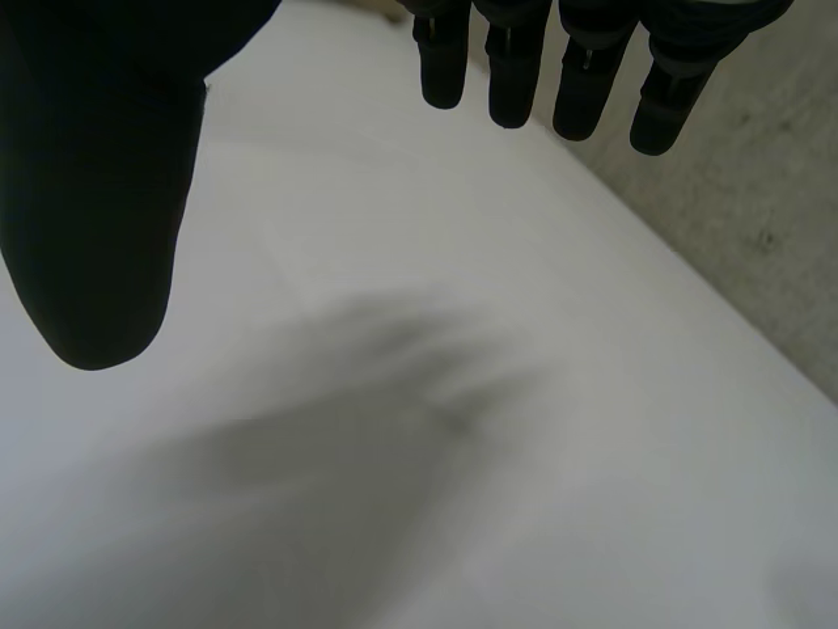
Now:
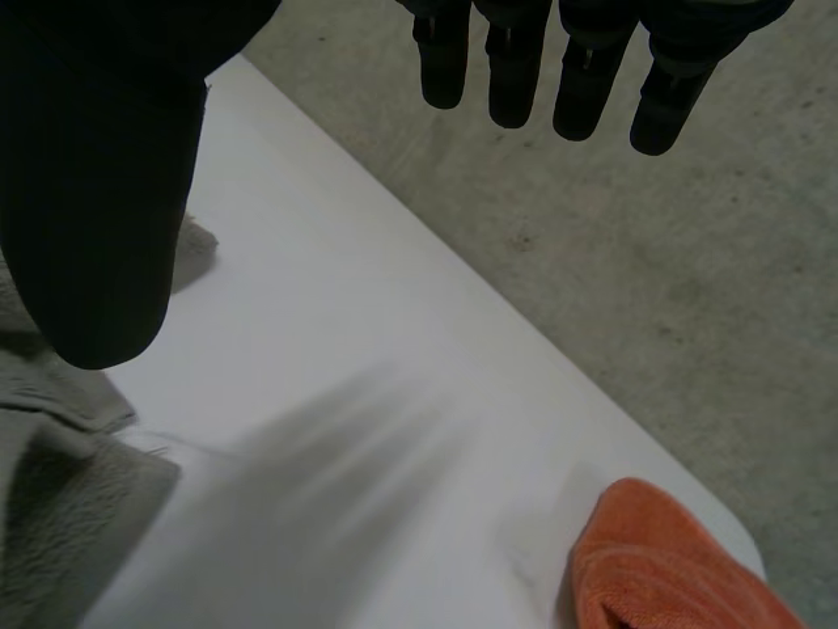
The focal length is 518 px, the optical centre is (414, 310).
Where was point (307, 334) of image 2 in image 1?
[545, 319]
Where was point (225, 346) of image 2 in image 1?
[472, 321]
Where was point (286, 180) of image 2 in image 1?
[504, 162]
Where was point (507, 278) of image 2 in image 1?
[739, 283]
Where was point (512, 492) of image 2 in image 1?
[787, 536]
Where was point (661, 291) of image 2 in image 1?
out of view
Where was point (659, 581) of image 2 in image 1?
out of view
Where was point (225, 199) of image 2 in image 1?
[455, 176]
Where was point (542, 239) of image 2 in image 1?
[794, 238]
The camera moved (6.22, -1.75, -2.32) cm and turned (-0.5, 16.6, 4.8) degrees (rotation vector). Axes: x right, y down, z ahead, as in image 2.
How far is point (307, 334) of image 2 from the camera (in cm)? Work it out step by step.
Same point in image 1: (545, 319)
Lens distortion: small
Without the rotation = (545, 319) rotated by (0.5, -16.6, -4.8) degrees = (392, 310)
Parallax in x = 392 − 307 = 85 px
Pixels from centre = 392 − 414 = -22 px
Depth = (focal length × move right − pixels from centre × move ahead) ÷ parallax = (518 × 6.22 − (-22) × (-2.32)) ÷ 85 = (3221.96 − 51.04) ÷ 85 = 3170.92 ÷ 85 = 37.3 cm
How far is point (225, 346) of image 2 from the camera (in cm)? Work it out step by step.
Same point in image 1: (472, 321)
Lens distortion: small
Without the rotation = (472, 321) rotated by (0.5, -16.6, -4.8) degrees = (321, 318)
Parallax in x = 321 − 225 = 96 px
Pixels from centre = 321 − 414 = -93 px
Depth = (focal length × move right − pixels from centre × move ahead) ÷ parallax = (518 × 6.22 − (-93) × (-2.32)) ÷ 96 = (3221.96 − 215.76) ÷ 96 = 3006.2 ÷ 96 = 31.3 cm
